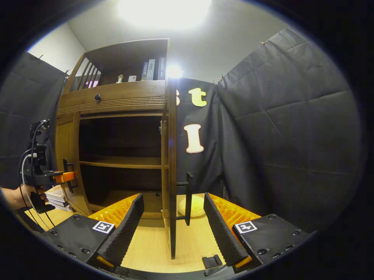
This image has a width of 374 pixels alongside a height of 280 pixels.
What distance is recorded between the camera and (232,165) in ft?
3.173

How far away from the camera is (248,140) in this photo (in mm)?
834

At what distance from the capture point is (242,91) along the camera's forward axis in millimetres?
874

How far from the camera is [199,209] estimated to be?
57.1 centimetres

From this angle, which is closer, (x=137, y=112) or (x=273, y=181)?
(x=137, y=112)

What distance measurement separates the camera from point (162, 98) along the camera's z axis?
17.68 inches

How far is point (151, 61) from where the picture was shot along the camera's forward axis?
1.943ft

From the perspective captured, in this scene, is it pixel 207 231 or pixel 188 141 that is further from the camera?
pixel 188 141

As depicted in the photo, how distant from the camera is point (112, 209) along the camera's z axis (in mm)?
88

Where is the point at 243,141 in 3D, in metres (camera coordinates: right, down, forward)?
(0.440, 0.006, 0.908)

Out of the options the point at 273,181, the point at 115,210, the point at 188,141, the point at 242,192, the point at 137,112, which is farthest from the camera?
the point at 188,141

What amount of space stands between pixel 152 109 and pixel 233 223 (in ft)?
1.485

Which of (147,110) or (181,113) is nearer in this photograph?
(147,110)

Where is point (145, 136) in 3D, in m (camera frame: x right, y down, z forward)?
(-0.273, -0.026, 0.786)

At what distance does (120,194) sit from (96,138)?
1.568 ft

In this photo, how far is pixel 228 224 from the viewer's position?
2.99 inches

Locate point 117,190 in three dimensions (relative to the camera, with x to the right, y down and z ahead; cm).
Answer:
(-50.2, 42.2, 74.5)

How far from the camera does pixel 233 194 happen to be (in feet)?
2.910

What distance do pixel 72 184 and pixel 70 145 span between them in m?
0.155

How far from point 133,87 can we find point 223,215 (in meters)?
0.524

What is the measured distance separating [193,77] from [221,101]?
0.510 metres

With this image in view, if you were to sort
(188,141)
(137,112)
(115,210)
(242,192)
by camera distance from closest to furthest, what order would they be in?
(115,210) < (137,112) < (242,192) < (188,141)

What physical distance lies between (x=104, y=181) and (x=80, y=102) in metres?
0.676
